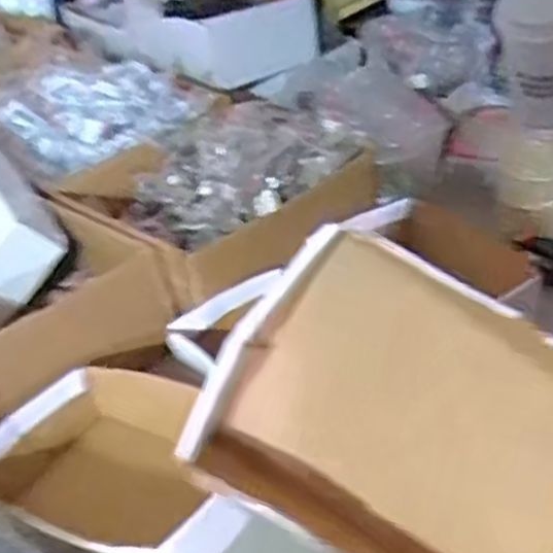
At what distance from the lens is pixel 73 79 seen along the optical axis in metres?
1.13

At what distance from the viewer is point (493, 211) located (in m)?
1.18

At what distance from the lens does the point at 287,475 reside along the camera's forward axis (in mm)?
467

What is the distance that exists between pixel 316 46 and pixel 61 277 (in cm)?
61.6

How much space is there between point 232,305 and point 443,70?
0.71 m

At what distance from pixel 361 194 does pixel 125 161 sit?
0.29m

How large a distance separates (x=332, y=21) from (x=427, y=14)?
8.86 inches

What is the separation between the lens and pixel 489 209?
1183 millimetres

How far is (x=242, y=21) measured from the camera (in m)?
1.30

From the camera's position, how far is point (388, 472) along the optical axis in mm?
527

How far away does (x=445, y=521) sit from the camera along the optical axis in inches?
20.59

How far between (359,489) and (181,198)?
1.794ft

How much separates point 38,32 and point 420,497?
3.876 feet

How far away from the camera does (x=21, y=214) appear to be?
2.899 feet

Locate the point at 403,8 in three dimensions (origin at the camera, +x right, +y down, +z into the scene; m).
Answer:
(0.225, -0.446, 1.415)

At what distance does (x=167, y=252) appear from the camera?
830mm

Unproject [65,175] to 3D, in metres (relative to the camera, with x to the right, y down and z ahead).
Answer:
(-0.253, -0.114, 1.041)

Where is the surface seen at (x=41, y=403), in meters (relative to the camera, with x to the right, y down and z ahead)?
(-0.215, 0.121, 0.744)
